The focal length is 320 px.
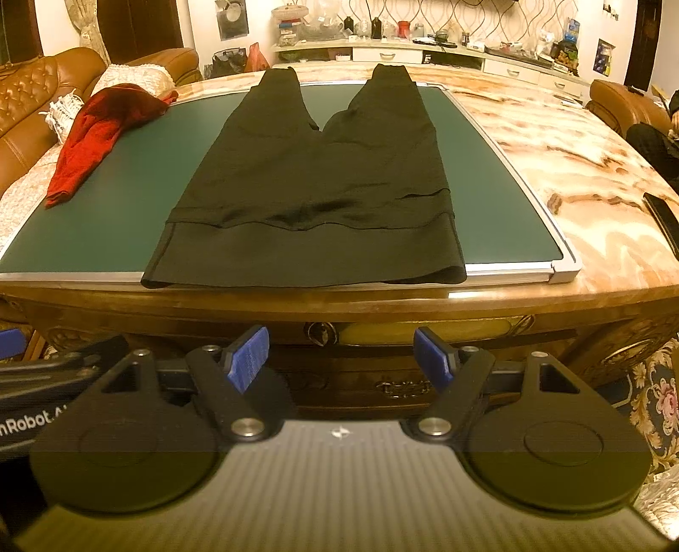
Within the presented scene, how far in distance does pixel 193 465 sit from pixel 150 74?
5.735ft

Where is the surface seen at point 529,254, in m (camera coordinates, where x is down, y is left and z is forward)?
(-0.014, -0.175, 0.265)

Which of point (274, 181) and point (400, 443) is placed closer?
point (400, 443)

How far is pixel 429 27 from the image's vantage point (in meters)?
1.749

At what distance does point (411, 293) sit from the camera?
264 mm

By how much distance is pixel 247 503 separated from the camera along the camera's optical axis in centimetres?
3.8

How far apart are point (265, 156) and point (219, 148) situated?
0.313ft

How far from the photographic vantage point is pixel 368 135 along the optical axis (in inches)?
15.93

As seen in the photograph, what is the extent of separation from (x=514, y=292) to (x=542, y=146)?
14.71 inches

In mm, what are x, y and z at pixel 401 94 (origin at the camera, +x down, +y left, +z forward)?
(-328, -105, 525)

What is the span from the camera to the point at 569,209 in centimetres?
35.0

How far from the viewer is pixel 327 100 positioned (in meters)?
0.540

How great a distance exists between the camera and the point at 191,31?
185.7 cm

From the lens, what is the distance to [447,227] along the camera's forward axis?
10.74 inches

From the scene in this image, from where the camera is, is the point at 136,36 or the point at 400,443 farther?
the point at 136,36

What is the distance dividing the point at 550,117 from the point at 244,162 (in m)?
0.685
